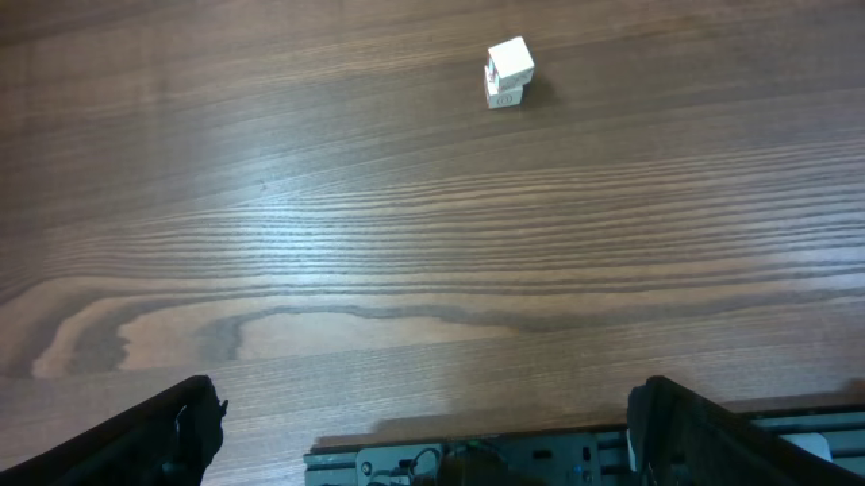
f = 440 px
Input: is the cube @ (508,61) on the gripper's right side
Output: yes
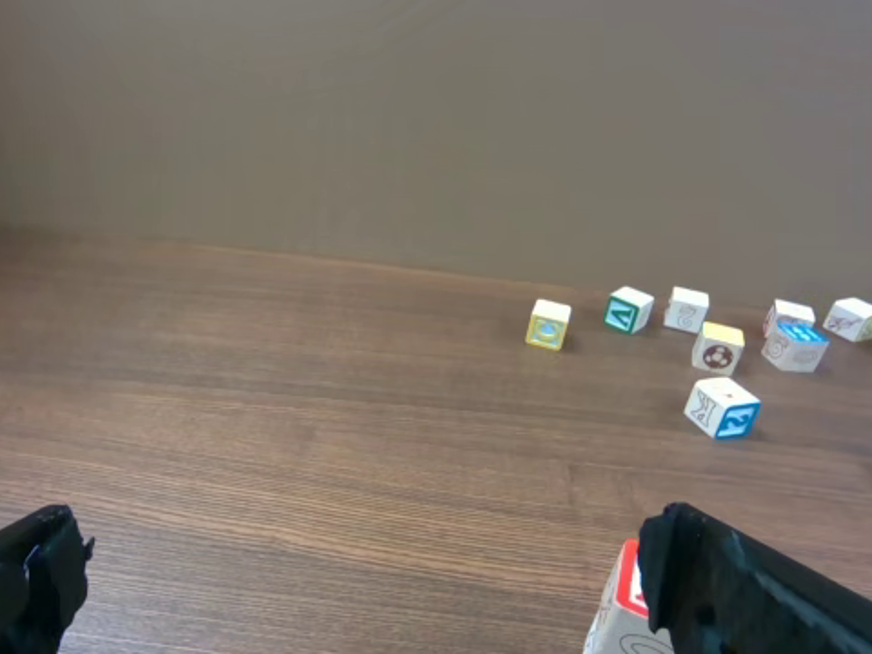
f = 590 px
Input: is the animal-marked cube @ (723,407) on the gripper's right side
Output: yes
